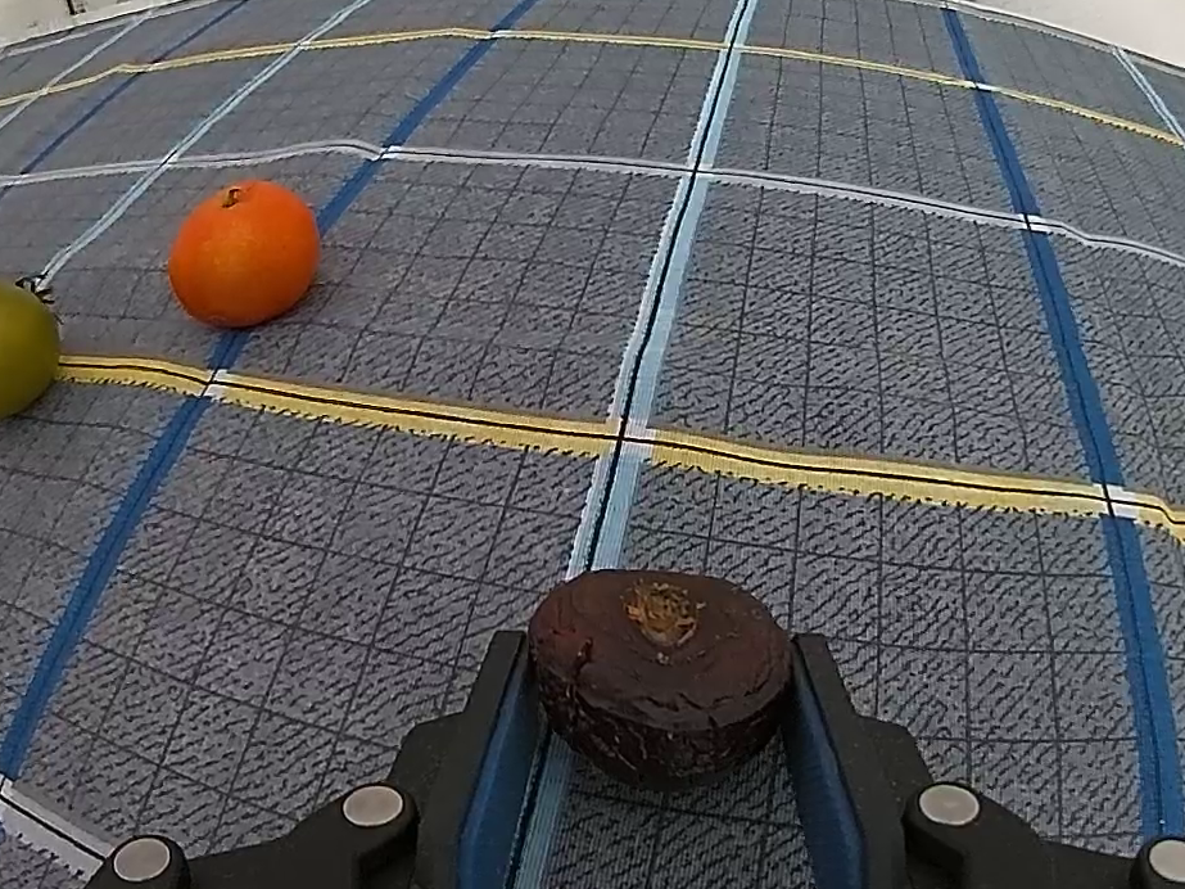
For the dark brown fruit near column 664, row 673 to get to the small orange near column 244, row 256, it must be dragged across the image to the left.
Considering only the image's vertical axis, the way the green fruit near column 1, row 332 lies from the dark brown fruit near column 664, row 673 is up.
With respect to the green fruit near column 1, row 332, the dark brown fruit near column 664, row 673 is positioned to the right in the frame.
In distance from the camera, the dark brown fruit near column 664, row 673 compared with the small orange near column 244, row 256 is closer.
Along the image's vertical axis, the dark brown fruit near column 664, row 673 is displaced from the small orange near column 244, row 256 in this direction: down.
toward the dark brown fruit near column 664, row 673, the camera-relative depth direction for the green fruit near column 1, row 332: closer
